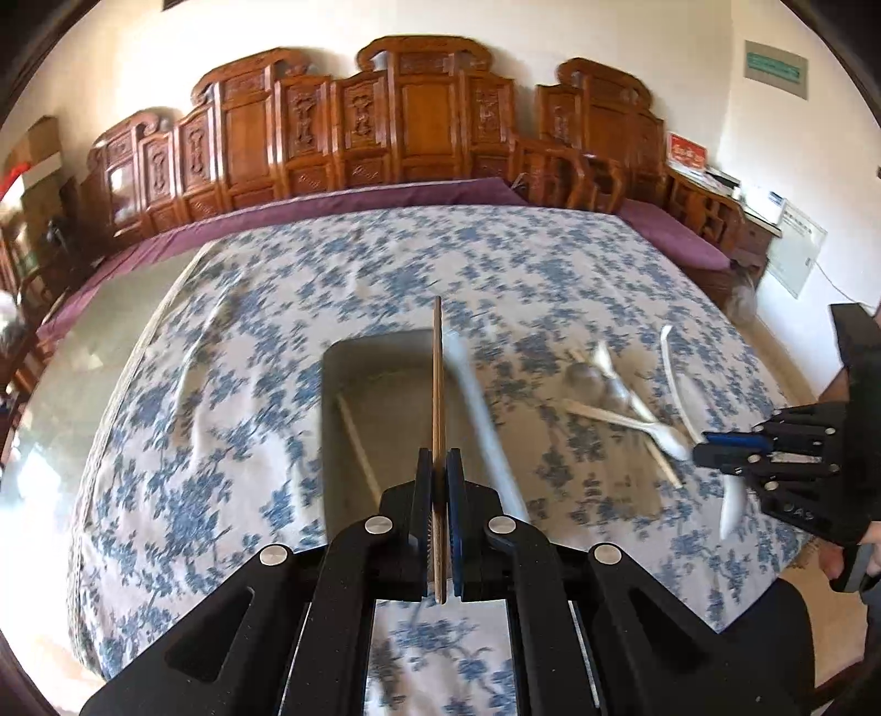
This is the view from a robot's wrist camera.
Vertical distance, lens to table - 25 cm
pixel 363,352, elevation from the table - 4 cm
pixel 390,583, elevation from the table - 18 cm
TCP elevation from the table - 13 cm
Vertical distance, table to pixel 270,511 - 0 cm
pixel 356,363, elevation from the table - 3 cm
